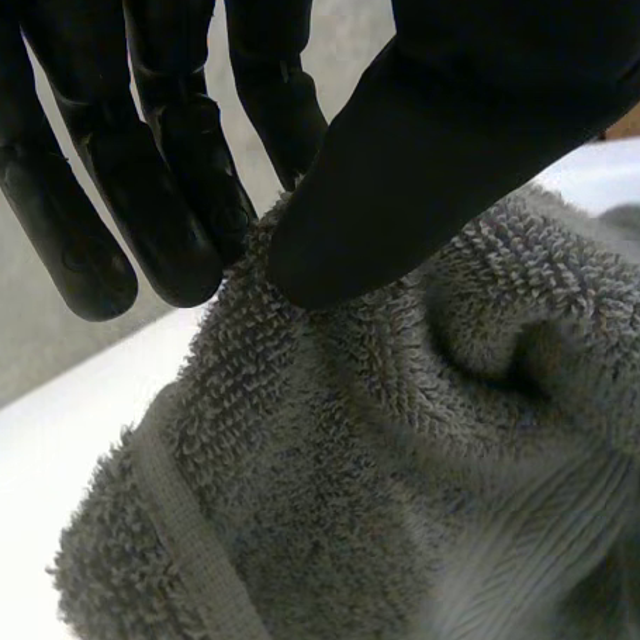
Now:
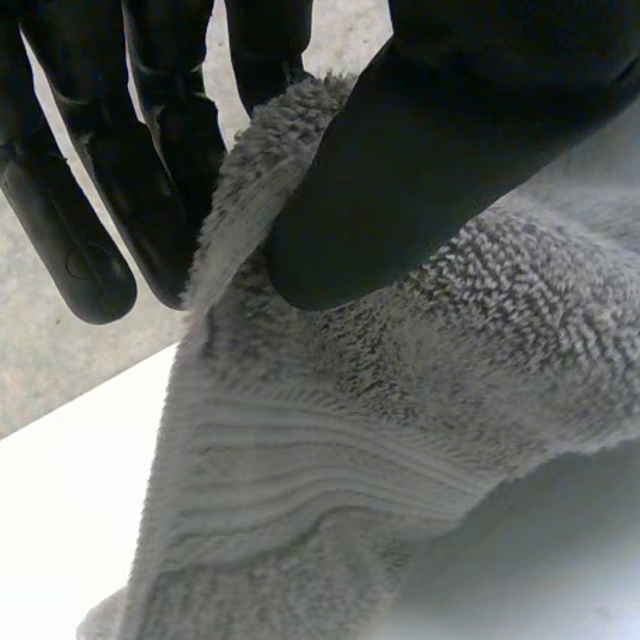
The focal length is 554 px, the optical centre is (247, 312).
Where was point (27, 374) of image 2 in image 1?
out of view
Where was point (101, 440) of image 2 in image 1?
out of view
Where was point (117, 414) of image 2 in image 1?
out of view
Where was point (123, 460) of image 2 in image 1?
out of view
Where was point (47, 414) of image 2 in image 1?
out of view
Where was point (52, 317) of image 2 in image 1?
out of view
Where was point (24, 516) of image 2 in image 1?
out of view
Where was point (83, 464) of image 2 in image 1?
out of view
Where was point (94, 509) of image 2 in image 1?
out of view
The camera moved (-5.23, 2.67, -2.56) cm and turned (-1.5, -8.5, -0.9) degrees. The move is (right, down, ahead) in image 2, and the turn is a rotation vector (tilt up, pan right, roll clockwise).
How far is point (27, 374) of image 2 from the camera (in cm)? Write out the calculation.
In image 1: out of view, so can't triangulate
Depth ≈ 69.8 cm
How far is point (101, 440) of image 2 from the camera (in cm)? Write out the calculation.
In image 1: out of view, so can't triangulate
Depth ≈ 58.8 cm
